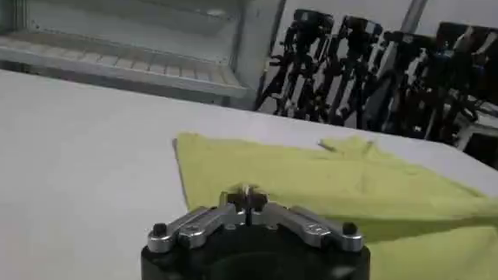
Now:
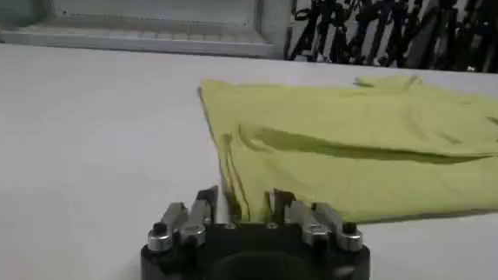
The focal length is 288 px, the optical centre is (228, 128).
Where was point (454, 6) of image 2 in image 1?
[406, 71]
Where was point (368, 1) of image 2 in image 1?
[335, 58]
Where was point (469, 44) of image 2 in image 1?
[417, 105]
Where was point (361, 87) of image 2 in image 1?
[324, 149]
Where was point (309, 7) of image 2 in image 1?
[282, 55]
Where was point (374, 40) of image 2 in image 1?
[337, 92]
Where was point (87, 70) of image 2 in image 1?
[61, 107]
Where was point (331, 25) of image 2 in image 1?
[301, 76]
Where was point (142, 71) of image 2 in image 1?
[119, 113]
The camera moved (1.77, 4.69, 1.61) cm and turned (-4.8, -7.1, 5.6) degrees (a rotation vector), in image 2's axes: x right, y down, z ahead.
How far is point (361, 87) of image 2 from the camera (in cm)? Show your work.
In image 1: (324, 149)
Lens distortion: small
With the camera's turn undone = (324, 149) rotated by (4.8, 7.1, -5.6) degrees = (366, 114)
Shift in y = 114 - 87 = 27 px
Pixels from centre = 114 - 128 = -14 px
Depth = (focal length * move down - pixels from centre * move ahead) / shift = (288 * 4.69 - (-14) * 1.61) / 27 = (1350.72 - (-22.54)) / 27 = 1373.26 / 27 = 50.9 cm
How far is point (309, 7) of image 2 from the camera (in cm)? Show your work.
In image 1: (282, 55)
Lens distortion: small
With the camera's turn undone = (282, 55) rotated by (4.8, 7.1, -5.6) degrees = (313, 19)
Shift in y = 19 - 7 = 12 px
Pixels from centre = 19 - 128 = -109 px
Depth = (focal length * move down - pixels from centre * move ahead) / shift = (288 * 4.69 - (-109) * 1.61) / 12 = (1350.72 - (-175.49)) / 12 = 1526.21 / 12 = 127.2 cm
